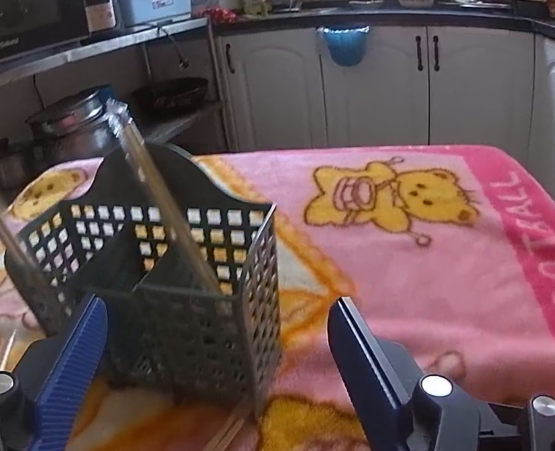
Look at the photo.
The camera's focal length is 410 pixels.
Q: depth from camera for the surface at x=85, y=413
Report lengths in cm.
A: approximately 24.8 centimetres
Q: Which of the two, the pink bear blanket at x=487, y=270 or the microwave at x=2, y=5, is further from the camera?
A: the microwave
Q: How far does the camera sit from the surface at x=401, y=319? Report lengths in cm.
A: approximately 31.0 centimetres
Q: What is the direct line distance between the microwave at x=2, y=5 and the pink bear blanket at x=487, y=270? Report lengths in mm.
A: approximately 973 millimetres
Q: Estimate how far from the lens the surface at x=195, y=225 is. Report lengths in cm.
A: approximately 26.3 centimetres
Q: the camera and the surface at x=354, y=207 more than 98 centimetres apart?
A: no
